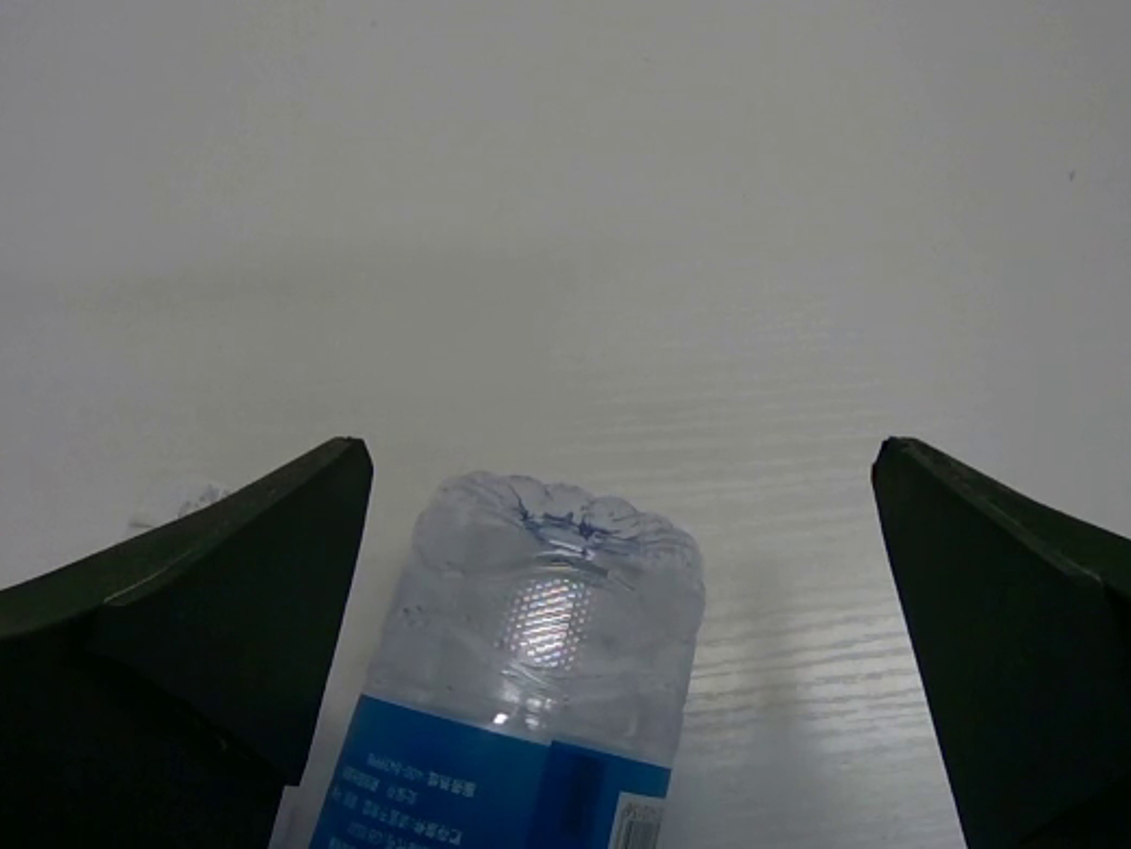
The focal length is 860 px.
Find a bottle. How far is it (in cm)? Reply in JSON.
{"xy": [517, 724], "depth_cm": 14.3}
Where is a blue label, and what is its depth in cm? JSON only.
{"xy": [426, 782], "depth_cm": 13.7}
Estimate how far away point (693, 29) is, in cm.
28.6
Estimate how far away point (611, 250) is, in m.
0.249
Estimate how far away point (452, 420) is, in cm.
22.6
